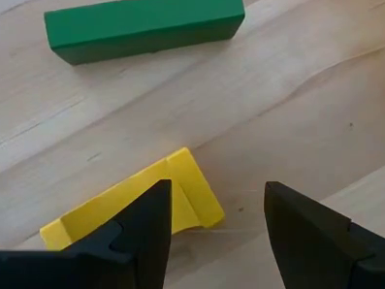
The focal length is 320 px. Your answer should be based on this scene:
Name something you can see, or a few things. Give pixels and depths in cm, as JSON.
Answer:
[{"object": "green bar", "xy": [145, 22], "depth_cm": 11.8}, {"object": "yellow block", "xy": [109, 203], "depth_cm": 12.1}]

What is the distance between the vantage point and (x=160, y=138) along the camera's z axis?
5.56 inches

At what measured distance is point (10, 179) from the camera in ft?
0.45

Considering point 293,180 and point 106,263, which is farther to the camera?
point 293,180

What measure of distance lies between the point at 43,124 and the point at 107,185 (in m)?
0.04

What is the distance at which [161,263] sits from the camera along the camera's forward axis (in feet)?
0.28

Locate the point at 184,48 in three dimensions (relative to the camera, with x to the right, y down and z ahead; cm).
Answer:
(-0.4, -4.3, 14.2)

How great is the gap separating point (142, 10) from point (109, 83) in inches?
1.46

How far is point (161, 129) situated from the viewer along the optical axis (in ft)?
0.46

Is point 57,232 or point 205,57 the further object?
point 205,57

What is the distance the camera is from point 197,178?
0.11m

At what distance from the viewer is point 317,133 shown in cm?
14.6

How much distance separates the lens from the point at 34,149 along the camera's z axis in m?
0.14

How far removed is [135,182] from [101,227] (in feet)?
0.17

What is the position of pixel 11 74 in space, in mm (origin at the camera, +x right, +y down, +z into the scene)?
(-81, -31, 137)

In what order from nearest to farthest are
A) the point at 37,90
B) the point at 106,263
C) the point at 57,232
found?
the point at 106,263
the point at 57,232
the point at 37,90

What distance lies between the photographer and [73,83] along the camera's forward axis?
13.9cm

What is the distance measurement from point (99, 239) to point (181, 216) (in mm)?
52
